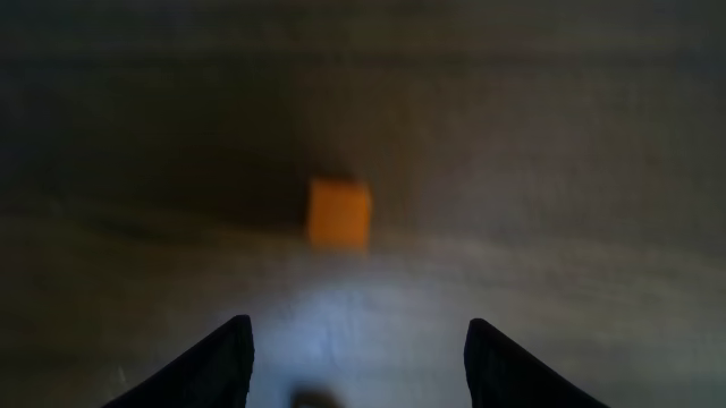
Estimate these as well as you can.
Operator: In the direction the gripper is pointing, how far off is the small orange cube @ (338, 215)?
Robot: 3.0 in
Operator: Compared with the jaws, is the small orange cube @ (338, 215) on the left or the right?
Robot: Left
